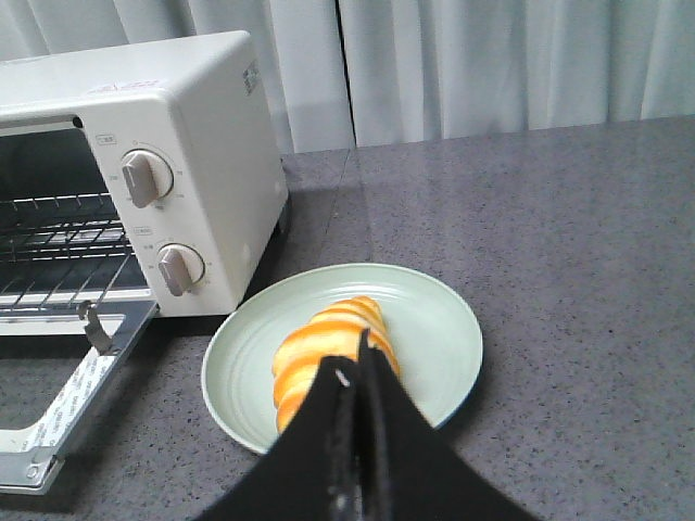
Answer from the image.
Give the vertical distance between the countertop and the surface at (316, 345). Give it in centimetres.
6.1 centimetres
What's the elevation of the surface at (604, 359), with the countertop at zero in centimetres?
0.0 centimetres
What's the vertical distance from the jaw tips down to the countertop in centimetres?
19.3 centimetres
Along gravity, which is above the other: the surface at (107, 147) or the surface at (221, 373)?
The surface at (107, 147)
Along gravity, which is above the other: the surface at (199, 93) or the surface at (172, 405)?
The surface at (199, 93)
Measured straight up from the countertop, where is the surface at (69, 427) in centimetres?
4.0 centimetres
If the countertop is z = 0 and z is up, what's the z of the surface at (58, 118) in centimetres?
19.4 centimetres
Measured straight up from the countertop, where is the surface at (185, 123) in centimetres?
17.9 centimetres
